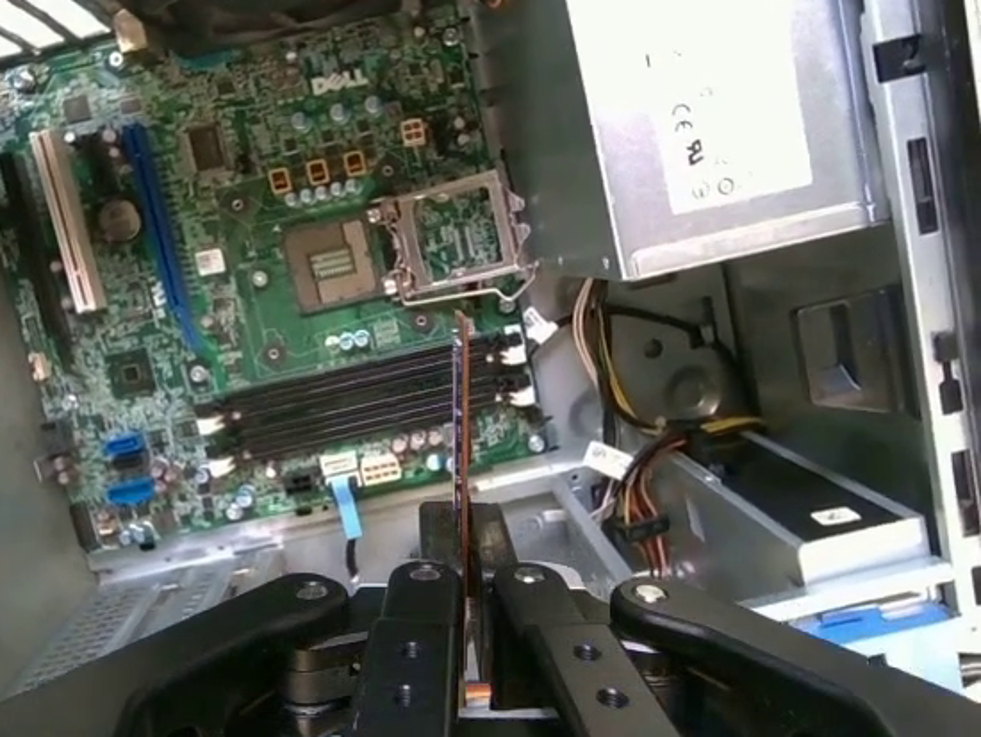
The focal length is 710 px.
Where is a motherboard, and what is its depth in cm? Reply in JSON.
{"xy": [250, 236], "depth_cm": 34.6}
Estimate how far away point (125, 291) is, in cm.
34.7
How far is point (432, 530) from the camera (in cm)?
15.2
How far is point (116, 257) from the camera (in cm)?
34.5
